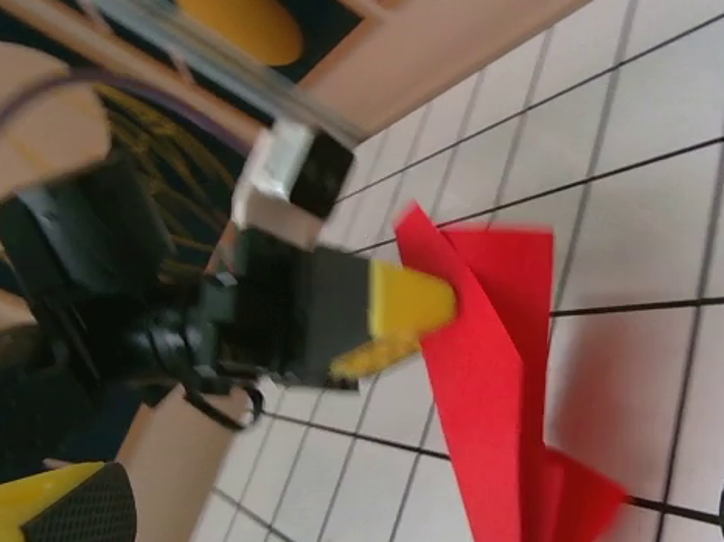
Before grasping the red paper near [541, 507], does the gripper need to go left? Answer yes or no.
no
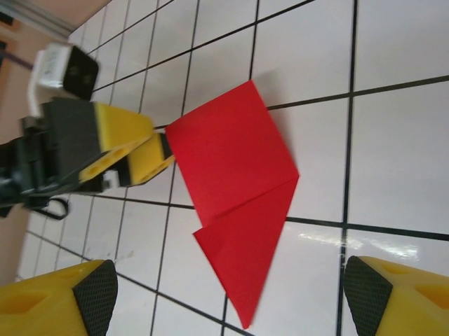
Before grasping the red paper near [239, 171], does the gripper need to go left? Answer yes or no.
no
